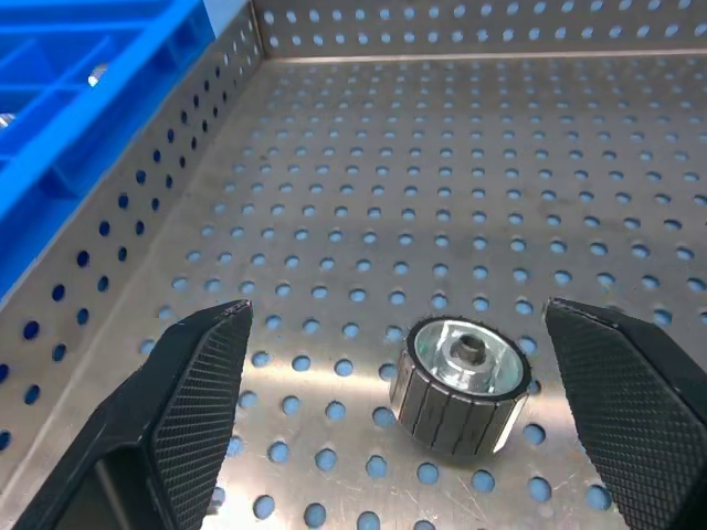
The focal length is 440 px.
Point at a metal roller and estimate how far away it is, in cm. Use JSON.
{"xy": [460, 385], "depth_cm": 15.1}
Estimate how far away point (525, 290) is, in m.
0.211
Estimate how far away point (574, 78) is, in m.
0.320
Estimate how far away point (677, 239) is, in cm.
22.2
